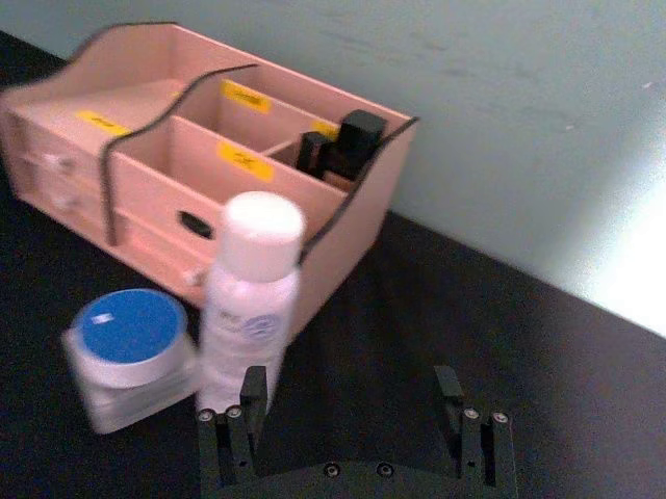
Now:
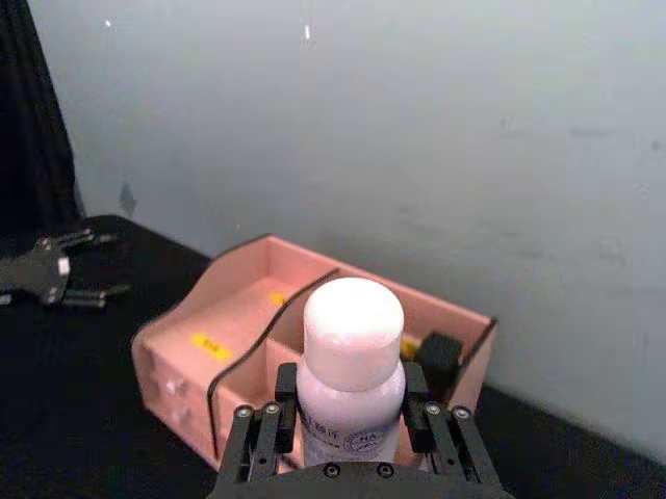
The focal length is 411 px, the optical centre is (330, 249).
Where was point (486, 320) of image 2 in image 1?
[407, 118]
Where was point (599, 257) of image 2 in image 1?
[515, 75]
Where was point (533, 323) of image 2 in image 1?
[443, 147]
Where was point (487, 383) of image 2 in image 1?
[391, 210]
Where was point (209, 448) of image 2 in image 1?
[105, 238]
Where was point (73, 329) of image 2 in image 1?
out of view
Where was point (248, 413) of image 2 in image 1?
on the gripper
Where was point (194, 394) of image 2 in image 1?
[83, 171]
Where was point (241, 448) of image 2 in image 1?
on the gripper
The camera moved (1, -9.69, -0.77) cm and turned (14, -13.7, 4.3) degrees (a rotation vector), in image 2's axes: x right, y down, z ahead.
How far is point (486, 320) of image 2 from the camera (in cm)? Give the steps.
Same point in image 1: (407, 118)
Lens distortion: small
With the camera's turn undone = (407, 118) rotated by (-14, 13.7, -4.3) degrees = (502, 208)
Shift in y = 208 - 320 = -112 px
Pixels from centre = 208 - 249 = -41 px
Depth = (focal length · move down - pixels from centre · move ahead) / shift = (411 · (-9.69) - (-41) · (-0.77)) / (-112) = (-3982.59 - 31.57) / (-112) = -4014.16 / (-112) = 35.8 cm
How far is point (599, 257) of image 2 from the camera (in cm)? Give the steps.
Same point in image 1: (515, 75)
Lens distortion: small
With the camera's turn undone = (515, 75) rotated by (-14, 13.7, -4.3) degrees = (617, 151)
Shift in y = 151 - 257 = -106 px
Pixels from centre = 151 - 249 = -98 px
Depth = (focal length · move down - pixels from centre · move ahead) / shift = (411 · (-9.69) - (-98) · (-0.77)) / (-106) = (-3982.59 - 75.46) / (-106) = -4058.05 / (-106) = 38.3 cm
